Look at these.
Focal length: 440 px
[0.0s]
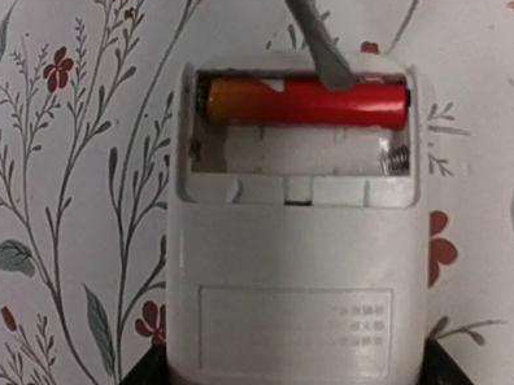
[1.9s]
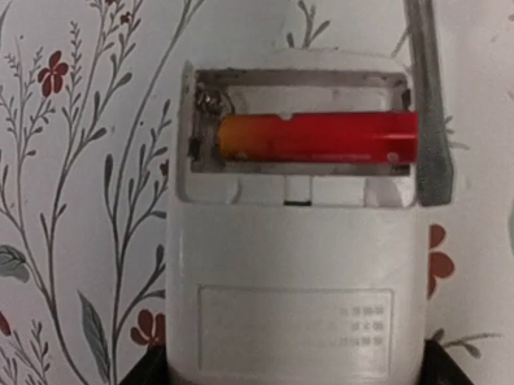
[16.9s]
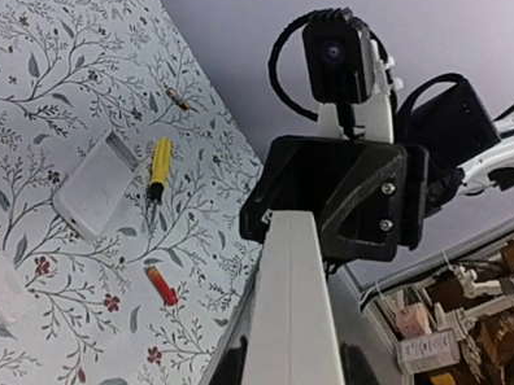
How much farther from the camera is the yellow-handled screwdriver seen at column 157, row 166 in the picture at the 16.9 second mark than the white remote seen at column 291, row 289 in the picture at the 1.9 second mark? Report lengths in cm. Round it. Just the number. 42
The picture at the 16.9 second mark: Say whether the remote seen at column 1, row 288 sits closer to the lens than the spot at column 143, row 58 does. yep
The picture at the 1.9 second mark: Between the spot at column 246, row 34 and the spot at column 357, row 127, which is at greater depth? spot at column 246, row 34
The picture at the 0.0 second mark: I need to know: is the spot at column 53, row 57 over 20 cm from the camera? nope
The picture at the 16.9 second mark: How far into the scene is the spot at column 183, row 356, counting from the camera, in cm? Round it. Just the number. 42
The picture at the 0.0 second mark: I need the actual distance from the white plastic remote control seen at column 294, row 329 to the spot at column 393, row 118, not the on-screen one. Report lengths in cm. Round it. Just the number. 5
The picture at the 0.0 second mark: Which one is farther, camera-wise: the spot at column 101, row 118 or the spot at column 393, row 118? spot at column 101, row 118
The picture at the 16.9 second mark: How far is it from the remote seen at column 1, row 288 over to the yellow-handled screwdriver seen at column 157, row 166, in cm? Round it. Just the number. 26
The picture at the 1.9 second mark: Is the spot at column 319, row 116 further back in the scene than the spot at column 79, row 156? nope
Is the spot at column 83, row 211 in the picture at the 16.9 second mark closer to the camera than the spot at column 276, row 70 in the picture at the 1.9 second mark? nope
